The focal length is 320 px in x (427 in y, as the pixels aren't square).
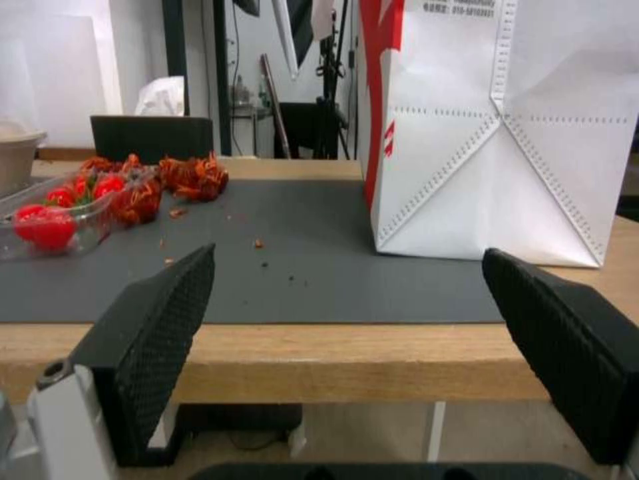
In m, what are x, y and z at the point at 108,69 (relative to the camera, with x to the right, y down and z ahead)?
(-0.497, -0.300, 0.732)

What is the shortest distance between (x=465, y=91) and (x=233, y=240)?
229 mm

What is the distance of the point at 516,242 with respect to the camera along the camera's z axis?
26.5cm

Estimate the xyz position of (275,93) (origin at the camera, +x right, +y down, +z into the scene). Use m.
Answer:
(-0.382, -0.894, 2.562)

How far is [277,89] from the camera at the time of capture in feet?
9.06

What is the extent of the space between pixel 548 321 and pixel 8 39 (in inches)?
41.92

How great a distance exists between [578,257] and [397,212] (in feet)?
0.49

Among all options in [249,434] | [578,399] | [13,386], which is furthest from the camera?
[249,434]

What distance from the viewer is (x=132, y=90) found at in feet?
2.69

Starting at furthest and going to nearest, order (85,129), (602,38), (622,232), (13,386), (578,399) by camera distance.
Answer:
(85,129) → (622,232) → (602,38) → (13,386) → (578,399)

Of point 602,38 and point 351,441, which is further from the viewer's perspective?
point 351,441

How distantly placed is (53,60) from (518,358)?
0.95 m

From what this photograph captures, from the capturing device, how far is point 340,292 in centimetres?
22.6

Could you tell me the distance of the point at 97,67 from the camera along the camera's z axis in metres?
0.71

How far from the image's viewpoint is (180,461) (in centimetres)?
104.6

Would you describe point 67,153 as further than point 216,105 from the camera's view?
No

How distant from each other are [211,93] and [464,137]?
121.0cm

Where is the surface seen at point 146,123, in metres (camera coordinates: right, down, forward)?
(-0.376, -0.191, 0.675)

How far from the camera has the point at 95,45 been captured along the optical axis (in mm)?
701

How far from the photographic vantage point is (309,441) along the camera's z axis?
1130 millimetres

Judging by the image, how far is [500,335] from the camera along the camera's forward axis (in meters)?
0.19

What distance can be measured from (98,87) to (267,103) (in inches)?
75.40

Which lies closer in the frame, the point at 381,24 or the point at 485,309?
the point at 485,309
